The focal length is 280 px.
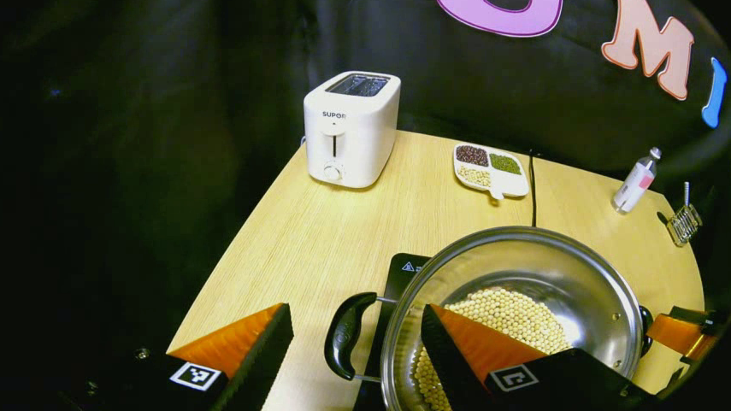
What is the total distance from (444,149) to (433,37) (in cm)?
28.7

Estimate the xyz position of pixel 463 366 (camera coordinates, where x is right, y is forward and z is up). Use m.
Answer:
(0.039, 0.085, -0.072)

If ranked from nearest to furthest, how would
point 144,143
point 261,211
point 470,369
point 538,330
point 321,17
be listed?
1. point 470,369
2. point 538,330
3. point 144,143
4. point 261,211
5. point 321,17

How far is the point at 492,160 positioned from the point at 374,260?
14.82 inches

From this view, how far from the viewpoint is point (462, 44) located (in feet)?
1.476

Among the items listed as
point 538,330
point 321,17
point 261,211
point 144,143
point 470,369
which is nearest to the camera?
point 470,369

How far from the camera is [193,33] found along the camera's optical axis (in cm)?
24.8

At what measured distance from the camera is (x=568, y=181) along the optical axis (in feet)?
1.738

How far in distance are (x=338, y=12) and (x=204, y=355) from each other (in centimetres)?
65.3

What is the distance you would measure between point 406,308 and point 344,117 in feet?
0.918

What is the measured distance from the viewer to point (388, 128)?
44.7 cm

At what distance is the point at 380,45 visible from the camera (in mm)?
498

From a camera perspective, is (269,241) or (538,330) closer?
(538,330)

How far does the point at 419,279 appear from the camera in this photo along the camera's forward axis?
0.187 meters

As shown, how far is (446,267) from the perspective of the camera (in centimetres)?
20.1

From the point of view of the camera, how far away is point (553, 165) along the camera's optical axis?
22.83 inches

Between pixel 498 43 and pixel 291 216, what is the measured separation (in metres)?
0.554

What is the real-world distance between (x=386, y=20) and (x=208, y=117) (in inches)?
16.35

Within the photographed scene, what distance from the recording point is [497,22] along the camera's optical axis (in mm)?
381

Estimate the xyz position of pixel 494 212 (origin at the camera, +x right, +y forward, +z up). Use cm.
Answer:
(22.2, 43.3, -1.5)

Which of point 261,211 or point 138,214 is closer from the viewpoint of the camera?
point 138,214

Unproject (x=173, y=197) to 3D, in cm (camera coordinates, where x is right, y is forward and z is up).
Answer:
(-26.9, 31.5, 1.0)
